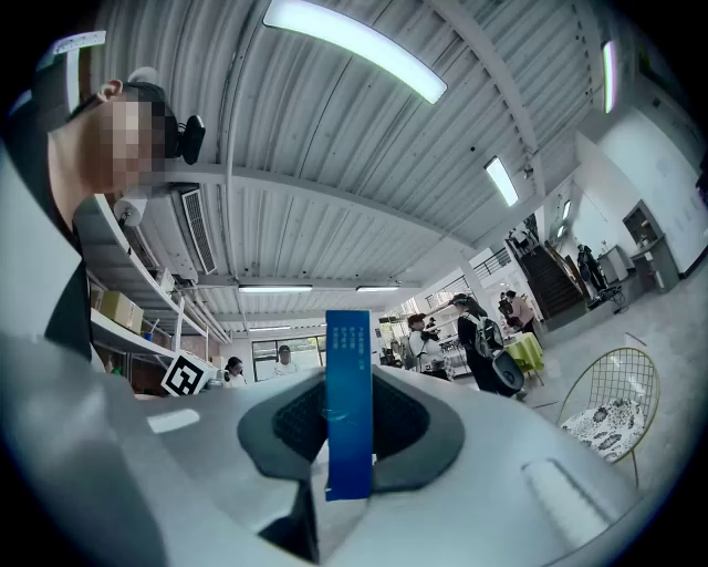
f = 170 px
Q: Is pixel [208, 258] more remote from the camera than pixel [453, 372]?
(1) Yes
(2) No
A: (2)
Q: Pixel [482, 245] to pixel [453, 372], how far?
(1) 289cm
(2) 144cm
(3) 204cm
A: (1)
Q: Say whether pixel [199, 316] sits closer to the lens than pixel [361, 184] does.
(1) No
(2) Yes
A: (1)
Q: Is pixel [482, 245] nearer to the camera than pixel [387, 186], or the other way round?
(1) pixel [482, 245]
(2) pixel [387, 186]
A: (2)
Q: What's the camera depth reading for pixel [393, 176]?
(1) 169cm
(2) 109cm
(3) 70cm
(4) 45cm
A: (1)
